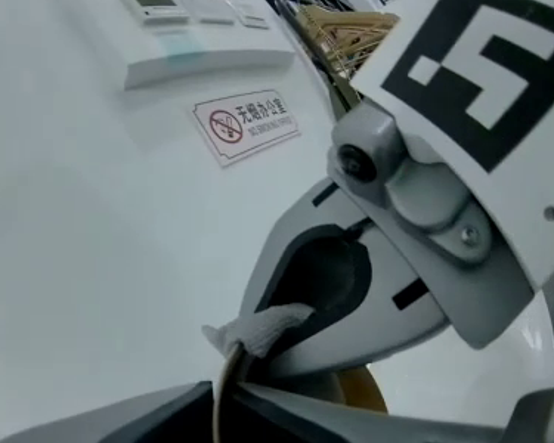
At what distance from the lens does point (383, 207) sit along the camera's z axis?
95 mm

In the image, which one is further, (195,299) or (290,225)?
(195,299)

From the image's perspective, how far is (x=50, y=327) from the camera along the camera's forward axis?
0.14 meters

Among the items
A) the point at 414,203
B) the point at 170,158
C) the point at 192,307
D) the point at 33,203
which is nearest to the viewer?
the point at 414,203

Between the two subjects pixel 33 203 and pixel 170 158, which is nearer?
pixel 33 203

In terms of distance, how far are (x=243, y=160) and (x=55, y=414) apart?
46.3 centimetres

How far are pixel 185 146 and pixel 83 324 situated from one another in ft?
0.92

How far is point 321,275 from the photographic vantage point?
130 mm

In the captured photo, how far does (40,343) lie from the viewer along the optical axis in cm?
12.6

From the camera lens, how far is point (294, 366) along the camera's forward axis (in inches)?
3.48

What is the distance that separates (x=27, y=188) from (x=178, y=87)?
0.27m

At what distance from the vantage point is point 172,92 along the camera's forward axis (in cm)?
32.4

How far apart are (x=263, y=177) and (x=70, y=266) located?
334mm

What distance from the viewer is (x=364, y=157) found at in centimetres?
8.5

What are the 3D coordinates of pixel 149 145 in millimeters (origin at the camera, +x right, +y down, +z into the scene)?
(-168, -114, 279)

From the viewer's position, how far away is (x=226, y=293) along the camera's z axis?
30.6cm

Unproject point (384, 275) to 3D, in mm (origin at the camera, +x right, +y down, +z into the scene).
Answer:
(43, 19, 86)

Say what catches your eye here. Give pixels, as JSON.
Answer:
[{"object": "bowl", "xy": [371, 389]}]
